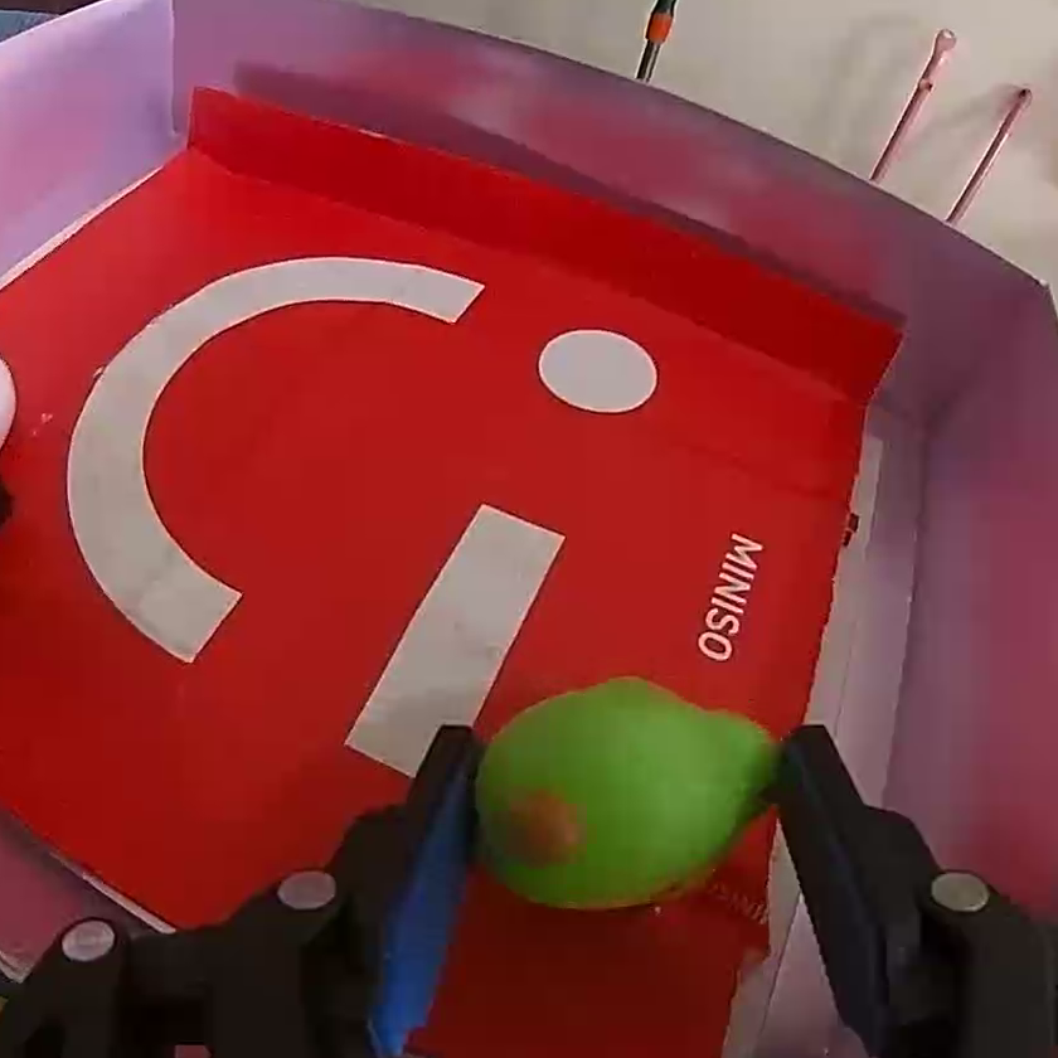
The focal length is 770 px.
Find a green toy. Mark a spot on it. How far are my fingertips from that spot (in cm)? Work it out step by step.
Where the fingertips would meet: pixel (635, 762), depth ≈ 12.9 cm
Green toy: pixel (616, 791), depth ≈ 9.2 cm
Forward = object depth - fingertip depth = 9.2 - 12.9 = -3.7 cm
Right of the fingertips ≈ -0.3 cm
Down from the fingertips ≈ -0.7 cm
Straight-line distance = √(forward² + right² + down²) = √((-3.7)² + (-0.3)² + (-0.7)²) = 3.8 cm
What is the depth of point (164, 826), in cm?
11.2
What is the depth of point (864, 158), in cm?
109.7
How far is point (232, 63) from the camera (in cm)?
20.0
